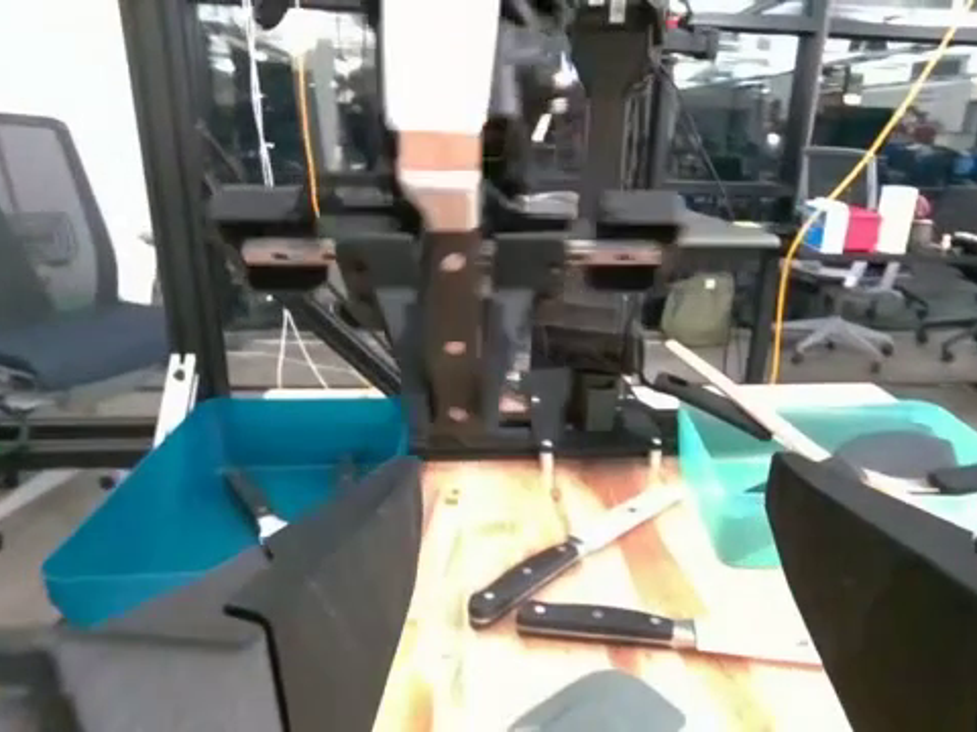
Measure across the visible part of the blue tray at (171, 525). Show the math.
Actual size ~ 27.4 cm
Opposite edges: (46, 579), (358, 399)
Size in the image = sqrt((358 - 46)**2 + (579 - 399)**2) = 360 px
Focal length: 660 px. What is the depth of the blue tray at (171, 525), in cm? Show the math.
Distance from the camera = focal length * actual size / size in the image = 660 * 27.4 / 360 = 50.2 cm
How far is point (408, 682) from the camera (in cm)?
38.0
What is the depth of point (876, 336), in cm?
364.0
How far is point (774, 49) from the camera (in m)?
3.561
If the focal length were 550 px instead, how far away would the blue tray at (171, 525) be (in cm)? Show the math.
Distance from the camera = focal length * actual size / size in the image = 550 * 27.4 / 360 = 41.9 cm
